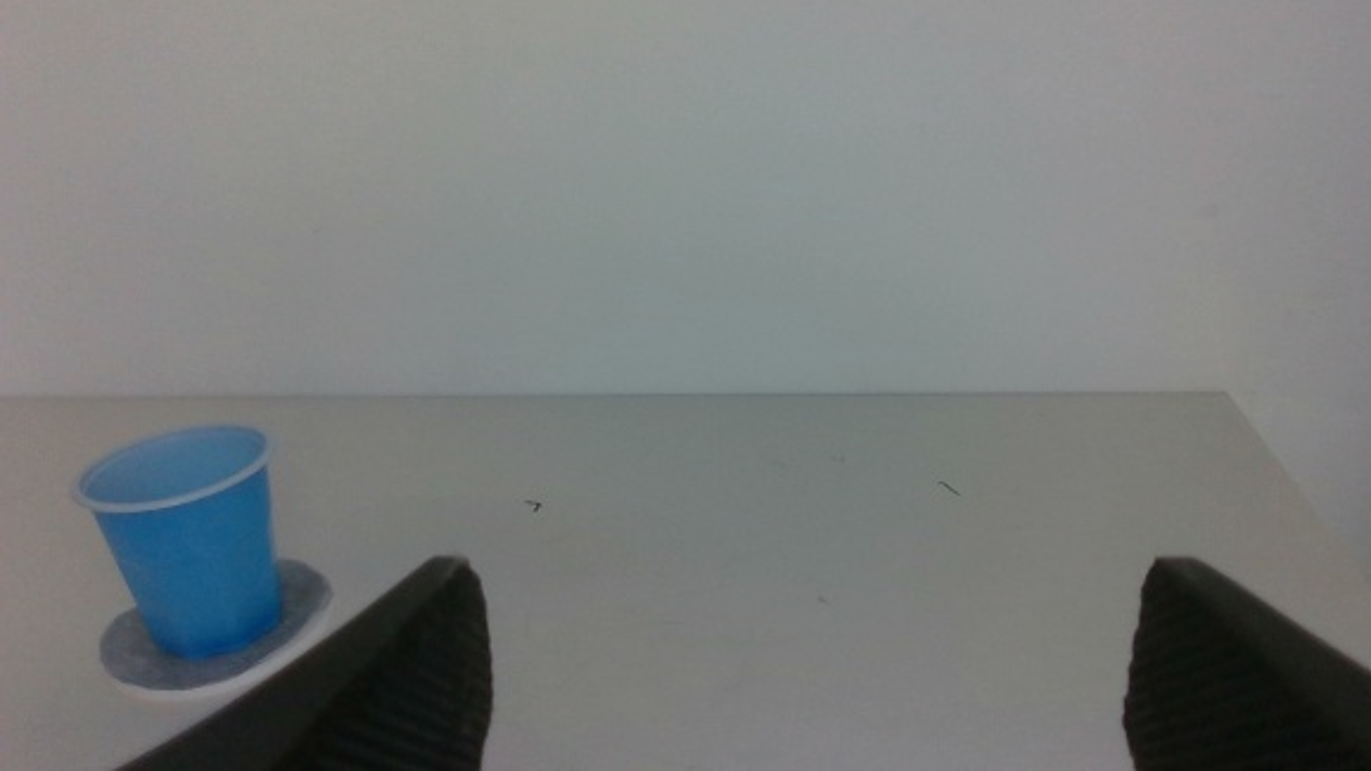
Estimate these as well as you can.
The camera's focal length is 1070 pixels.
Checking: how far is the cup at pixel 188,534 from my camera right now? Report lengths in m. roughly 0.402 meters
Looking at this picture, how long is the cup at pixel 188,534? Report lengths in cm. roughly 9.2 centimeters
